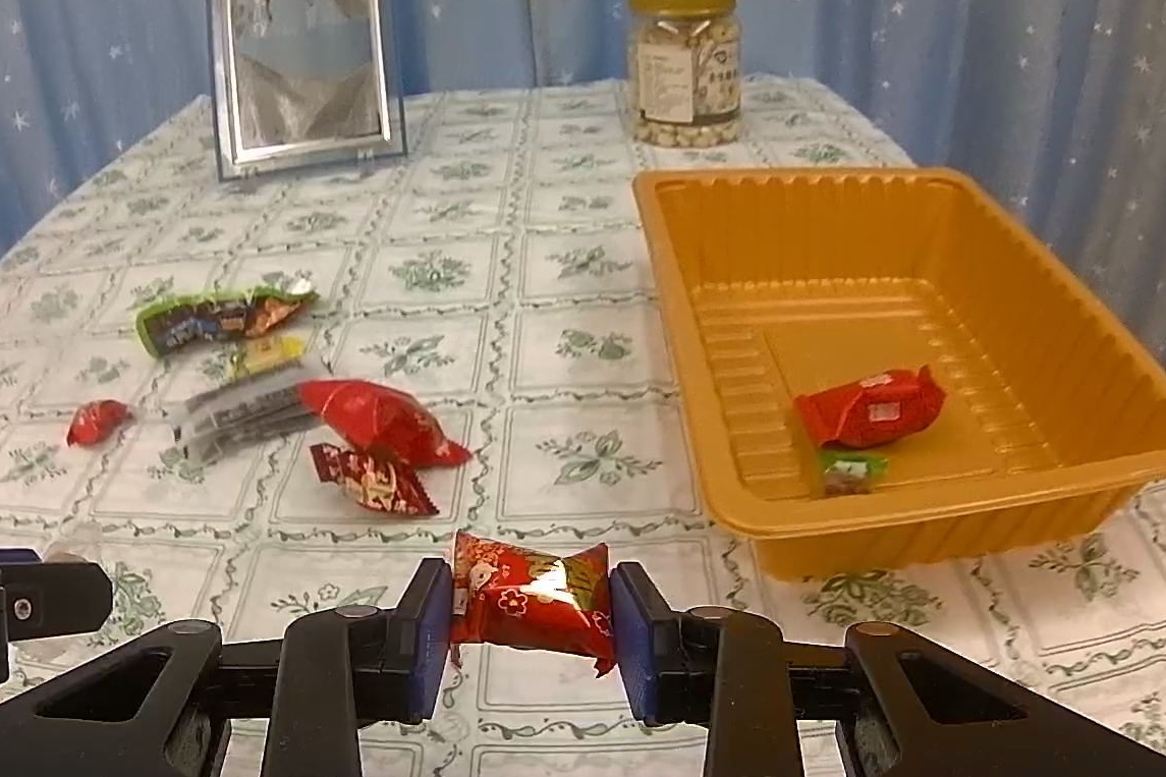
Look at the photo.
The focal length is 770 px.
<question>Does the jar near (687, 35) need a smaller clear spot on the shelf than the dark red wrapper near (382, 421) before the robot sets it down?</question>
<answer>no</answer>
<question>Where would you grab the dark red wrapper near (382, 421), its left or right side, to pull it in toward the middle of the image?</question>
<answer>right</answer>
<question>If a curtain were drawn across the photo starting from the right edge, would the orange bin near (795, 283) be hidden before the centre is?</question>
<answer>yes</answer>
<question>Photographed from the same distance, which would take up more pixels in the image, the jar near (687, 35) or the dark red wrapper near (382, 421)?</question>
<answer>the jar</answer>
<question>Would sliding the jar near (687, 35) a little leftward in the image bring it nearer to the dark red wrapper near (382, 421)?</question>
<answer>yes</answer>
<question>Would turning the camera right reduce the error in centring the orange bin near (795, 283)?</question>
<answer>yes</answer>
